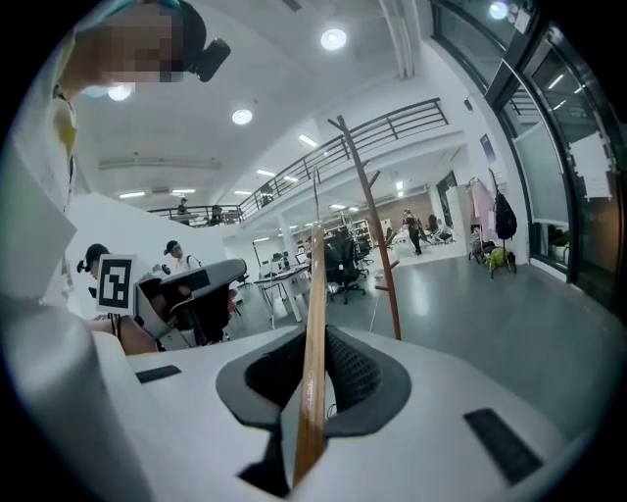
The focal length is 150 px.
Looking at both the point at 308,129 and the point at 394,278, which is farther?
the point at 308,129

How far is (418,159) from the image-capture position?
2.895 meters

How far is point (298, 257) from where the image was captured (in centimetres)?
311.2

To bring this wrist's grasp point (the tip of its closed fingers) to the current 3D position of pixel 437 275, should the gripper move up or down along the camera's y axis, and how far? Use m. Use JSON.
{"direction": "down", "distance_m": 0.353}

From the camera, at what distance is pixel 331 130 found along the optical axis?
3.656 metres

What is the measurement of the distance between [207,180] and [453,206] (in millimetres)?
10124

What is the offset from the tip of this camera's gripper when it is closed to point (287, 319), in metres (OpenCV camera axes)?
(-0.520, 1.105, 2.363)

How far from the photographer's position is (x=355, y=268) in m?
2.520

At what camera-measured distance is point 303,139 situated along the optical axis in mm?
5274

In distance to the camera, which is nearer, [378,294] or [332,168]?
[378,294]

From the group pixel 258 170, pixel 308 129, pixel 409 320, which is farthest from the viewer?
pixel 258 170

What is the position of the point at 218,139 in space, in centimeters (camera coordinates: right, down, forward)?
(-354.5, -410.7, 398.0)

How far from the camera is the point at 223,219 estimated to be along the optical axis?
5776 millimetres

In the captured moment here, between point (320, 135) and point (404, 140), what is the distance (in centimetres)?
255.0

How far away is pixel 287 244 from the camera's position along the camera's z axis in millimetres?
4959

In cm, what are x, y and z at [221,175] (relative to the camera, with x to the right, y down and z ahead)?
(-470.2, -387.6, 607.2)

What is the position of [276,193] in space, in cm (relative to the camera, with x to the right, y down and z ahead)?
(-149.4, -220.8, 513.7)

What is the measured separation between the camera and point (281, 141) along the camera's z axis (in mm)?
5057

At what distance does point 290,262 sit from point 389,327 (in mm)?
2297

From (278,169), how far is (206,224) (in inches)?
180.40

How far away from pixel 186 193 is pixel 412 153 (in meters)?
10.006

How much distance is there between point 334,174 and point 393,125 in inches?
79.05

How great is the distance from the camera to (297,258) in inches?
122.05

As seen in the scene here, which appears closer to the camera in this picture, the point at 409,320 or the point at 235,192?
the point at 409,320

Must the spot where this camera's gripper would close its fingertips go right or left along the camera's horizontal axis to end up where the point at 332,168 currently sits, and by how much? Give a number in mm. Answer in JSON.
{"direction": "right", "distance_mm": 403}

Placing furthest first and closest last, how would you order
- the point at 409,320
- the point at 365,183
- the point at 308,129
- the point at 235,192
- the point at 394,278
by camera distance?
the point at 235,192 → the point at 308,129 → the point at 394,278 → the point at 409,320 → the point at 365,183

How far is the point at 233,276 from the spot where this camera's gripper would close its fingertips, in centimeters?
13.7
